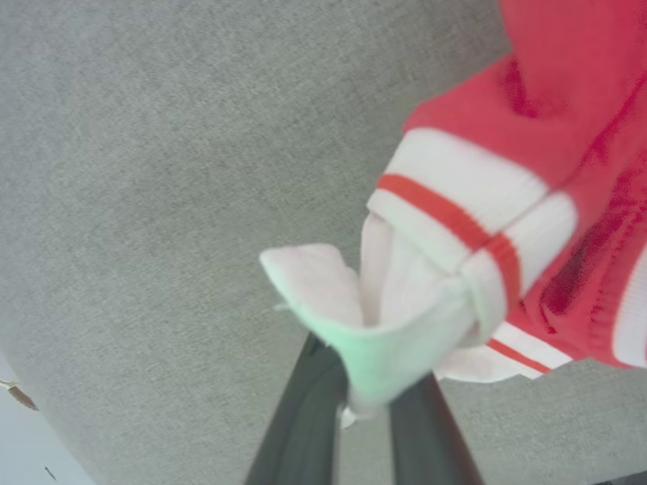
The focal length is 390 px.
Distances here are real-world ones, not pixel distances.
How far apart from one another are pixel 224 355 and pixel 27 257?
139mm

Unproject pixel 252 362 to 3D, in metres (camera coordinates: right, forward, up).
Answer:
(-0.035, 0.199, -0.060)

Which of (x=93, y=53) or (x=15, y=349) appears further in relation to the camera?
(x=15, y=349)

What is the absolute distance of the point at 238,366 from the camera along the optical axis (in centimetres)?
20.3

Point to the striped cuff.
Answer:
[465, 224]

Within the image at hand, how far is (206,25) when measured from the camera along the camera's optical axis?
0.155 metres

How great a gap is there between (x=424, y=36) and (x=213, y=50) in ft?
0.276

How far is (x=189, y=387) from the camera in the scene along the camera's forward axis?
0.725 feet

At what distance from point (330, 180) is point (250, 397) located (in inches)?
4.94

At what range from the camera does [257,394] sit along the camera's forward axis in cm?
20.5

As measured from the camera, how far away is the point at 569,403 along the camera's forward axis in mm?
157

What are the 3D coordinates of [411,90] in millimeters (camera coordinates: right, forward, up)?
(32, 133, 55)

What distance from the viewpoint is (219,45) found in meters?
0.155

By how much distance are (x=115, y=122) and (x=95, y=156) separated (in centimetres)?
2.2

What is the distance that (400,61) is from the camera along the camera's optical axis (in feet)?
0.431

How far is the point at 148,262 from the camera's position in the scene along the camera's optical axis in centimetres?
20.2

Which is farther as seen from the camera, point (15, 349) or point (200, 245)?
point (15, 349)

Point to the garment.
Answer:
(378, 326)

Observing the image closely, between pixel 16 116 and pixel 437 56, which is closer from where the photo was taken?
pixel 437 56
